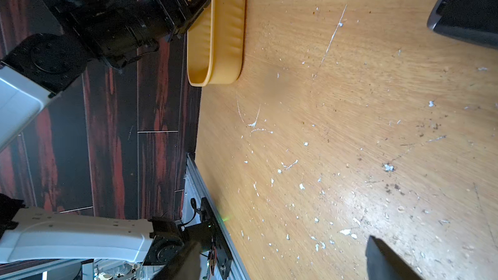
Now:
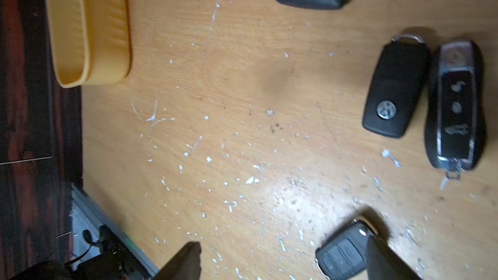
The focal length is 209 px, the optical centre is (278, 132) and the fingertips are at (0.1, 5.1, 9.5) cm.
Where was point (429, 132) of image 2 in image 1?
out of view
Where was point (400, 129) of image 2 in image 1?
out of view
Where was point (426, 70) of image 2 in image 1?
out of view
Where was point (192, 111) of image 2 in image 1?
[292, 132]
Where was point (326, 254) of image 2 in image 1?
out of view
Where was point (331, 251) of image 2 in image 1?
out of view
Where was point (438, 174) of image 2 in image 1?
out of view
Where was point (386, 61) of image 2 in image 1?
out of view
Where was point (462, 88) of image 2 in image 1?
out of view
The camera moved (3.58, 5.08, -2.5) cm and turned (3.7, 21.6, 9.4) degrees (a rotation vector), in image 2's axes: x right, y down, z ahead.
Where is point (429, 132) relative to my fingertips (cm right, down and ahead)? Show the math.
In image 1: out of view, so can't triangulate
Depth ≈ 14.3 cm
Right of the camera = (x - centre x) × depth / focal length = (429 - 278) × 14.3 / 209 = 10.3 cm
Down from the camera = (y - centre y) × depth / focal length = (132 - 132) × 14.3 / 209 = 0.0 cm
From the fingertips = (right, down, depth) - fingertips = (10.3, 0.0, 14.3) - (0.1, 5.1, 9.5) = (10.2, -5.1, 4.8) cm
Is that point where the fingertips would close? no
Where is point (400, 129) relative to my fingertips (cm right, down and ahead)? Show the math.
In image 1: out of view, so can't triangulate
Depth ≈ 15.0 cm
Right of the camera = (x - centre x) × depth / focal length = (400 - 278) × 15.0 / 209 = 8.8 cm
Down from the camera = (y - centre y) × depth / focal length = (129 - 132) × 15.0 / 209 = -0.2 cm
From the fingertips = (right, down, depth) - fingertips = (8.8, -0.2, 15.0) - (0.1, 5.1, 9.5) = (8.7, -5.3, 5.5) cm
Is that point where the fingertips would close? no
